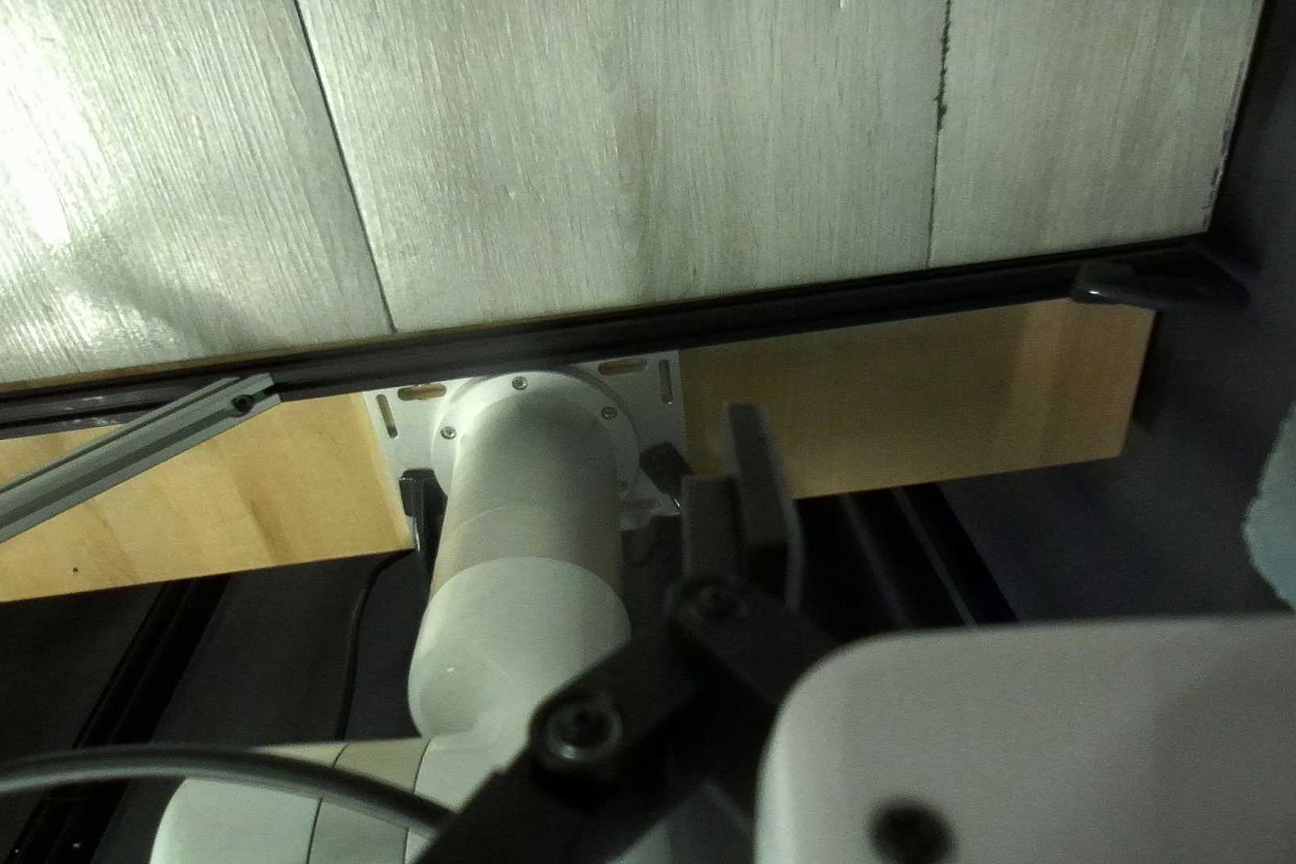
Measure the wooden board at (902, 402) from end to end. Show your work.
Real size ≈ 28.7 cm
Endpoints: (687, 431), (1139, 371)
Apparent size = sqrt((1139 - 687)^2 + (431 - 371)^2) = 456 px
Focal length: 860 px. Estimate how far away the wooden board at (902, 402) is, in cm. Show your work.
Distance = focal length * real size / apparent size = 860 * 28.7 / 456 = 54.1 cm
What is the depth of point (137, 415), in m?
0.485
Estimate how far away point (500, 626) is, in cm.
35.6
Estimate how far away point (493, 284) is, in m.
0.477
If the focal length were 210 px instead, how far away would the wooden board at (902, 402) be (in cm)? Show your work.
Distance = focal length * real size / apparent size = 210 * 28.7 / 456 = 13.2 cm
